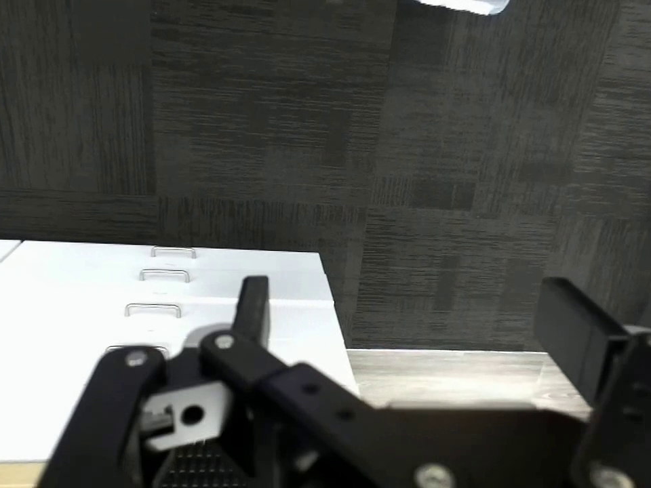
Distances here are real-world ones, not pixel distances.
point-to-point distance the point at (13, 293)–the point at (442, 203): 1.2 metres
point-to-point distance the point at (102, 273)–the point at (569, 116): 1.4 metres
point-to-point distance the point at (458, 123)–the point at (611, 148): 0.5 metres
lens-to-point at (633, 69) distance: 1.5 metres
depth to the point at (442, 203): 1.5 metres
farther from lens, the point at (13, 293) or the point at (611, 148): the point at (611, 148)
